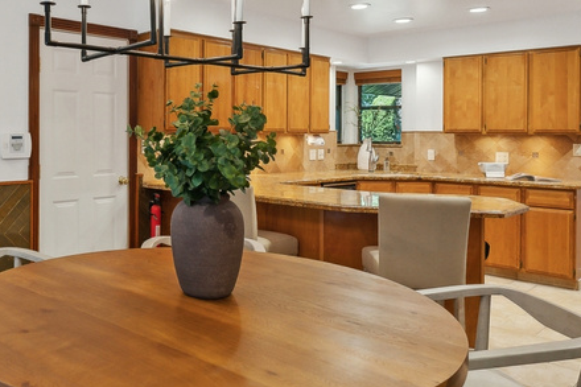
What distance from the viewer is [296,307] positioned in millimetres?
1685

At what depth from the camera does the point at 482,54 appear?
21.2ft

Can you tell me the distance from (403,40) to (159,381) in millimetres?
6431

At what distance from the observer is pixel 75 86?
4029 millimetres

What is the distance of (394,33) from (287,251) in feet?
12.8

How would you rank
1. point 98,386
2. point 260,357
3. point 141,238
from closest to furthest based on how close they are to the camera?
point 98,386 → point 260,357 → point 141,238

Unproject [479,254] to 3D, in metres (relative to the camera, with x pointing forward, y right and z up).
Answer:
(3.60, 0.97, -0.31)

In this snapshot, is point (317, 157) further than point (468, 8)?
Yes

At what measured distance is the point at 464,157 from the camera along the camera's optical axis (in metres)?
6.96

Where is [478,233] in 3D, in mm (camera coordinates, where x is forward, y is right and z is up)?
(3607, 972, -199)

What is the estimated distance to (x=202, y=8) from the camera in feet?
15.7

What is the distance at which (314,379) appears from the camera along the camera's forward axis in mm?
1195

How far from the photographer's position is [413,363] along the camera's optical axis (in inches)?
52.0

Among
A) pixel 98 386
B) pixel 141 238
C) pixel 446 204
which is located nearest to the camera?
pixel 98 386

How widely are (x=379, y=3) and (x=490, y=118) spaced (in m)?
1.95

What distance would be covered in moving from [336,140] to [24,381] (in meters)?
6.53

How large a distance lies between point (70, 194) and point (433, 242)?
2465 mm

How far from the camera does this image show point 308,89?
617cm

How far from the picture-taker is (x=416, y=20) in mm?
6111

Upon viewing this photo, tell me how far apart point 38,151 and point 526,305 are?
3064mm

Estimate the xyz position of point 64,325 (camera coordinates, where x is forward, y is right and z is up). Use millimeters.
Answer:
(1370, -558, -327)

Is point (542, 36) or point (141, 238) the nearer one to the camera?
point (141, 238)

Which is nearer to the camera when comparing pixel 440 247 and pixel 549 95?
pixel 440 247
